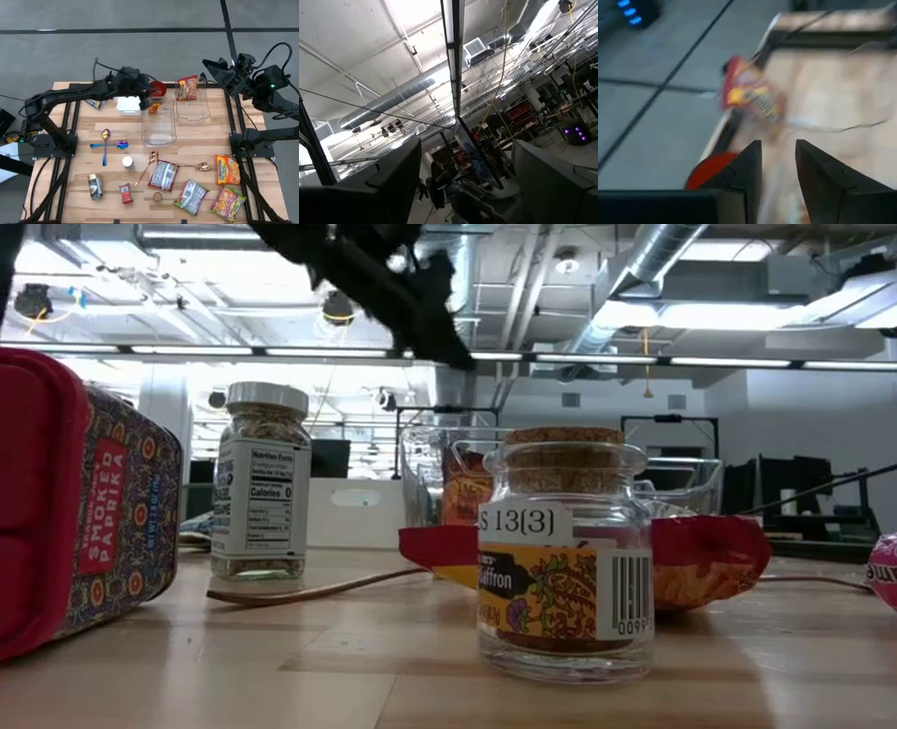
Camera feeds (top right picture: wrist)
Operator: Tell me the gap between the fingertips and the red-and-yellow packet at column 749, row 96. Round it.
Robot: 9 inches
